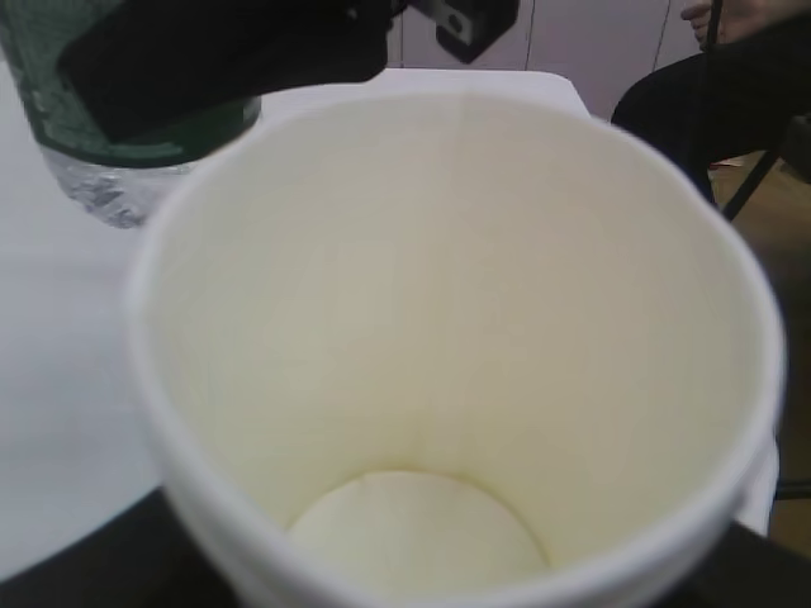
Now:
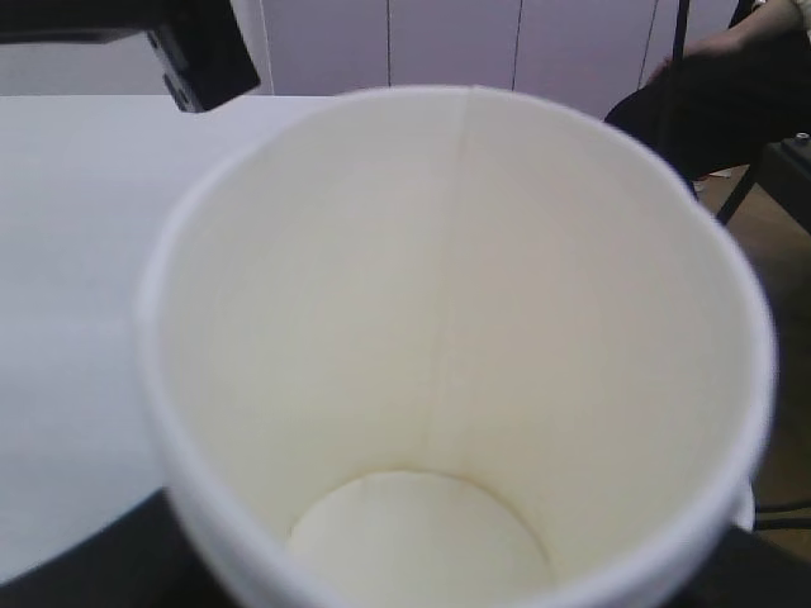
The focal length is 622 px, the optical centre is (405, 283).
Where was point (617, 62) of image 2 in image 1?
[633, 45]
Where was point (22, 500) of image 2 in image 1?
[65, 434]
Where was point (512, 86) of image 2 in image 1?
[526, 68]
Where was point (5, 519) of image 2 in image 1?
[50, 451]
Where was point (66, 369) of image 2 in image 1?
[103, 315]
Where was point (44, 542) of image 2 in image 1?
[89, 472]
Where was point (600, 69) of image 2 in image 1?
[615, 51]
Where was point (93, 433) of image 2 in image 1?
[132, 374]
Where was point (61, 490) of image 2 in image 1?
[103, 425]
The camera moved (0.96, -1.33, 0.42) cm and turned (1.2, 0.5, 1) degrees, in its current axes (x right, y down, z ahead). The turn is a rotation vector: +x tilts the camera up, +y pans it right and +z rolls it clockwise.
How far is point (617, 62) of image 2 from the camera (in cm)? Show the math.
In image 1: (633, 45)
Lens distortion: small
Corrected for the turn = (633, 45) rotated by (-1.2, -0.5, -1) degrees = (621, 57)
Shift in y = 57 − 62 = -5 px, too small to triangulate
Depth ≈ 147.0 cm
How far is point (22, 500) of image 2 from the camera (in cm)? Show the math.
In image 1: (65, 434)
Lens distortion: small
Corrected for the turn = (65, 434) rotated by (-1.2, -0.5, -1) degrees = (59, 455)
Shift in y = 455 − 500 = -45 px
Pixels from centre = 455 − 283 = 172 px
Depth = (focal length × move down − pixels from centre × move ahead) / shift = (622 × (-1.33) − 172 × 0.42) / (-45) = (-827.26 − 72.24) / (-45) = -899.5 / (-45) = 20.0 cm
